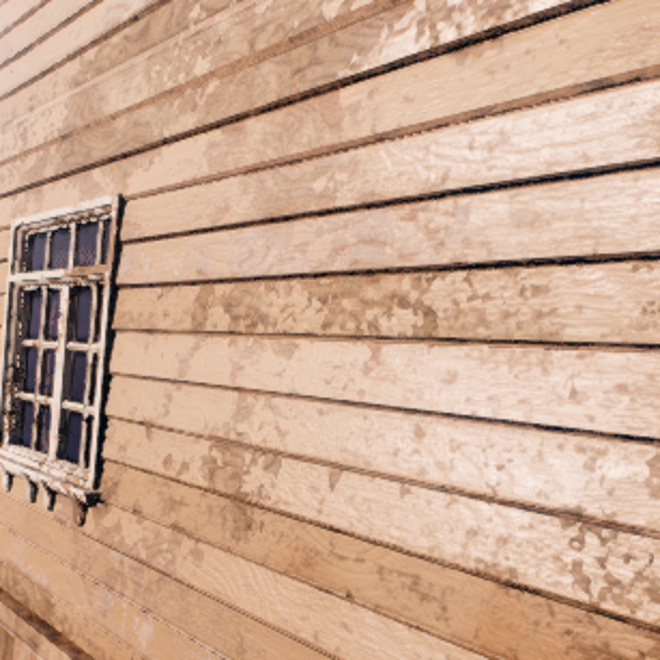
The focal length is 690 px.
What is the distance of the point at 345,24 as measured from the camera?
2.59 metres

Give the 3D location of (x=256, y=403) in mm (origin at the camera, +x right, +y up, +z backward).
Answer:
(-278, -298, -2646)

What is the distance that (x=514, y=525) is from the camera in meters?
1.77

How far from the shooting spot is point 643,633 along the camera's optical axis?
4.87 feet

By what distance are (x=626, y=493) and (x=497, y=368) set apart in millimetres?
491

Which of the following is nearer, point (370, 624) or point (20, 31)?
point (370, 624)

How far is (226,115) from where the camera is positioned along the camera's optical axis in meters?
3.01

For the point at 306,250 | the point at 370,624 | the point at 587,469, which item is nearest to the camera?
the point at 587,469

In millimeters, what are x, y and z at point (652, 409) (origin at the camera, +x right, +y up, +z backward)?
(750, -192, -1567)

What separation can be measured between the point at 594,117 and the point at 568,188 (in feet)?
0.56

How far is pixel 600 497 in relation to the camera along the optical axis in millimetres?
1609

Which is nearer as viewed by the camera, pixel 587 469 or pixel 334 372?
pixel 587 469

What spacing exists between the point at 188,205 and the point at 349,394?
134 centimetres

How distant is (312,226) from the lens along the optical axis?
2.55 metres

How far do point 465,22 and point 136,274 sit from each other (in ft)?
6.28

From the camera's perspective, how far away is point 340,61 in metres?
2.55

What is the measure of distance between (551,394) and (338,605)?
102cm

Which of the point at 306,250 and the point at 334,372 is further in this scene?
the point at 306,250

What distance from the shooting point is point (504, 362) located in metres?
1.89

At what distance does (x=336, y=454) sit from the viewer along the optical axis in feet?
7.47

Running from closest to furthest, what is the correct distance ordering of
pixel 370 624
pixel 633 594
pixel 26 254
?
1. pixel 633 594
2. pixel 370 624
3. pixel 26 254

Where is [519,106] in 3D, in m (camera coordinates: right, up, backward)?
(0.52, 0.58, -2.00)

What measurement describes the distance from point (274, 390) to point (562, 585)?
4.21 ft
